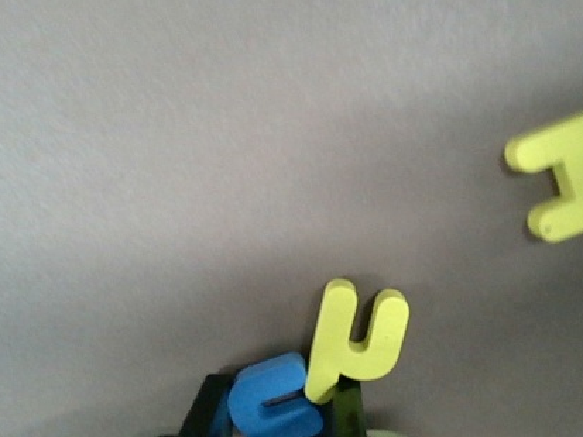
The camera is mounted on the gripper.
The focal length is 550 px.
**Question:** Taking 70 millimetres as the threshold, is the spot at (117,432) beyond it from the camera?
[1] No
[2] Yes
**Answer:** [2] Yes

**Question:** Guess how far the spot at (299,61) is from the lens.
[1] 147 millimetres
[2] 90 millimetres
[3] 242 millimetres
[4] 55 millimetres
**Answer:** [1] 147 millimetres

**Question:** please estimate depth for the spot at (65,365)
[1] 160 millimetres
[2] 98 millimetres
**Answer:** [1] 160 millimetres

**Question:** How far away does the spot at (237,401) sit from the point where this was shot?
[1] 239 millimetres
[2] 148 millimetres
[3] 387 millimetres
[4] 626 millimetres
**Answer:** [2] 148 millimetres

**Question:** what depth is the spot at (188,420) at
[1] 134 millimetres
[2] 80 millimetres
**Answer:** [1] 134 millimetres

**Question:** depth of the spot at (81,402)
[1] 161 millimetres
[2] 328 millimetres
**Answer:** [1] 161 millimetres

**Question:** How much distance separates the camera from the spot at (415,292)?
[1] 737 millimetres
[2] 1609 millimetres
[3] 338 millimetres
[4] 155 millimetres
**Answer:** [4] 155 millimetres

